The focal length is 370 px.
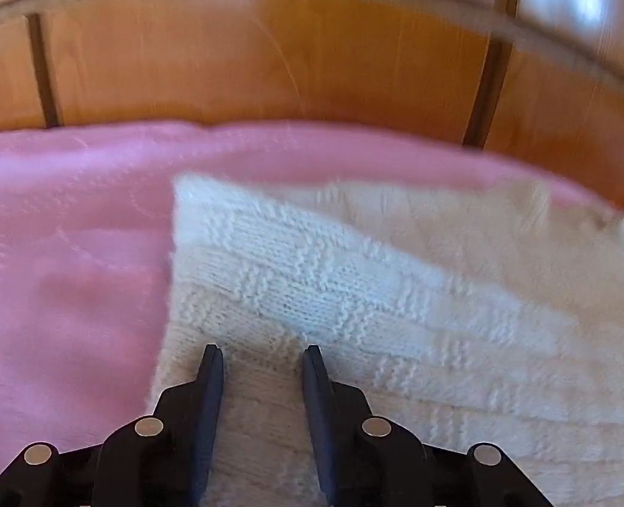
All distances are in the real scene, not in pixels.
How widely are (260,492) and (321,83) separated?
264 mm

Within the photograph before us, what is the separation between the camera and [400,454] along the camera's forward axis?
66 millimetres

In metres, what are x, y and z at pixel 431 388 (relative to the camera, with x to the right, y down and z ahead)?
(0.038, 0.041, 0.104)

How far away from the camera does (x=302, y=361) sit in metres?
0.10

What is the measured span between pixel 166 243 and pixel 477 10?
0.27 metres

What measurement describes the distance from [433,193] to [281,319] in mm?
142

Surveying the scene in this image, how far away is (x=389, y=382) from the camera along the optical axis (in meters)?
0.10

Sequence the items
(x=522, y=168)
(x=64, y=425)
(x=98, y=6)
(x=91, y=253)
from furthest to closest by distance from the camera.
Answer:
(x=522, y=168) → (x=98, y=6) → (x=91, y=253) → (x=64, y=425)

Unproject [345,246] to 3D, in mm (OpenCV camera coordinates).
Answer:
(11, -2, 121)

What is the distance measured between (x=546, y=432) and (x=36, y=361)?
187mm

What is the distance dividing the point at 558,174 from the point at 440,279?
27.0 cm

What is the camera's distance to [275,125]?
26.4 centimetres

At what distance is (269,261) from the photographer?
0.379 feet

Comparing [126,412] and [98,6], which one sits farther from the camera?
[98,6]

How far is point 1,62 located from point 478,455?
1.384 feet

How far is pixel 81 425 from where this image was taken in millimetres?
97

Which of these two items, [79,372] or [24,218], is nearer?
[79,372]

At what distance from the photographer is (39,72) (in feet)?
0.78

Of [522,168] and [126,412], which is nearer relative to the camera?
[126,412]

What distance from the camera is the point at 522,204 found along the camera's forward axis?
21.0 cm

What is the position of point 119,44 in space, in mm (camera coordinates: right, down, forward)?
(-147, -171, 233)

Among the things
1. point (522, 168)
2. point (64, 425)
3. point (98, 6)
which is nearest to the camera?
point (64, 425)

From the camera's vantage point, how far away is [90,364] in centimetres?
11.3
